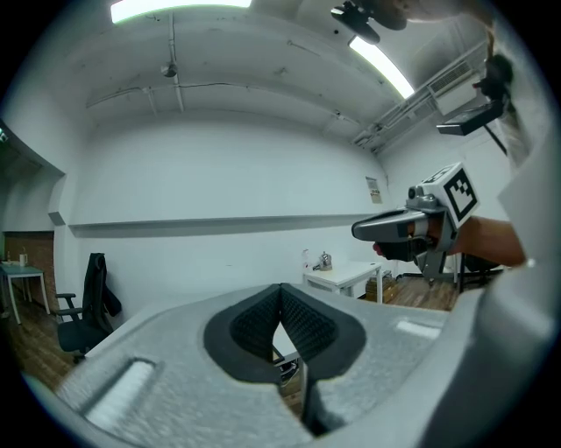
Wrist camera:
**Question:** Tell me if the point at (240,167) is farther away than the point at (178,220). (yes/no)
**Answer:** Yes

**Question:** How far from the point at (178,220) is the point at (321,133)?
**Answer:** Roughly 8.2 feet in a straight line.

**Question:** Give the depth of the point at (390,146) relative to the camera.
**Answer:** Approximately 7.2 feet.

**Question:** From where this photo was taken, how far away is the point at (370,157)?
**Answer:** It's 7.9 feet away.

